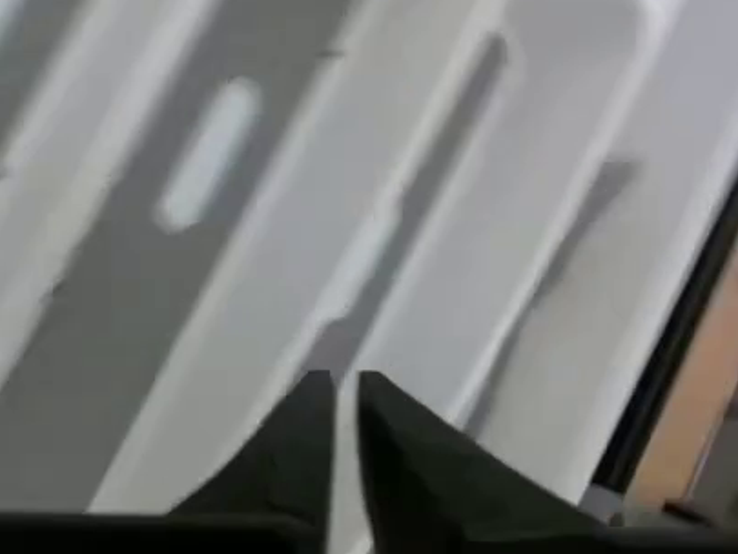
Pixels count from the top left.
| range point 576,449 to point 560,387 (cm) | 2.0 |
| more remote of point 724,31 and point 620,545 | point 724,31 |
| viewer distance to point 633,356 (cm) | 20.5 |
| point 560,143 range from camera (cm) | 19.4 |
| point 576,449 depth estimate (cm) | 19.8 |
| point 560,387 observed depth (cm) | 20.3 |
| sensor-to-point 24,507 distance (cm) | 13.0 |
